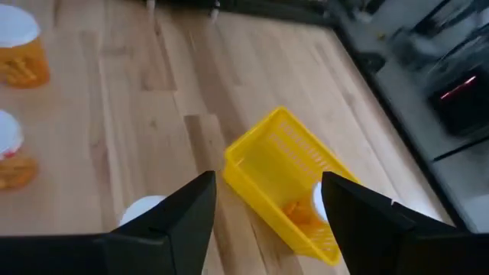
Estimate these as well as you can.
(1) Fill the blank with right or left so the sentence is correct for the camera view: 'The gripper is not to the ___ of the bottle at 17,163.'
Options: right | left
Solution: left
(2) Treating the picture as a map oriented with south at the top, which is further south: the white cap at 19,27 or the bottle at 17,163?
Options: the white cap | the bottle
Solution: the white cap
(3) To place a caption next to the white cap at 19,27 outside the gap between the white cap at 19,27 and the gripper, should it sit to the right or left of the white cap at 19,27?
Options: left | right
Solution: left
(4) Would the white cap at 19,27 survive a crop that discards everything to the right of the gripper?
Options: yes | no
Solution: yes
